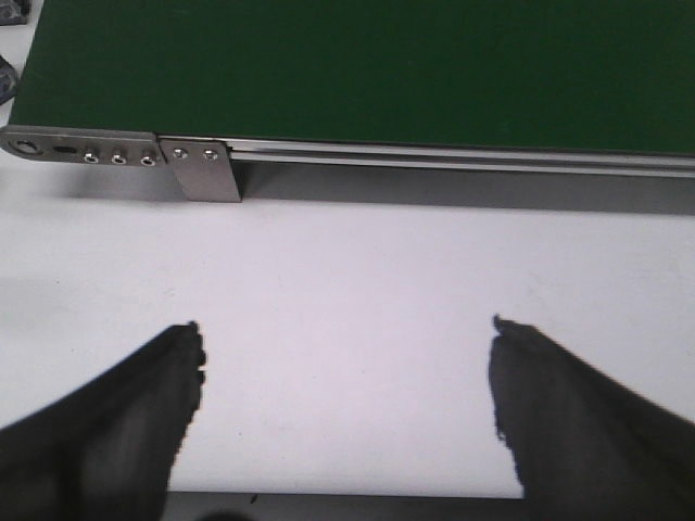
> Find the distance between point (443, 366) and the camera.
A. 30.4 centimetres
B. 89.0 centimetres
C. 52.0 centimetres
A
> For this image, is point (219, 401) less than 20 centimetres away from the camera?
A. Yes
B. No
B
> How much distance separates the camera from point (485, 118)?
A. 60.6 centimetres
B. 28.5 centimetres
B
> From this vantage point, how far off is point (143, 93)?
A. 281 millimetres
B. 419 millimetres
A
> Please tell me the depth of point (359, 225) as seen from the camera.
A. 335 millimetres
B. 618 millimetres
A
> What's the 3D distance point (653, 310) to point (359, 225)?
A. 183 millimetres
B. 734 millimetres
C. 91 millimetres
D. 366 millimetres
A
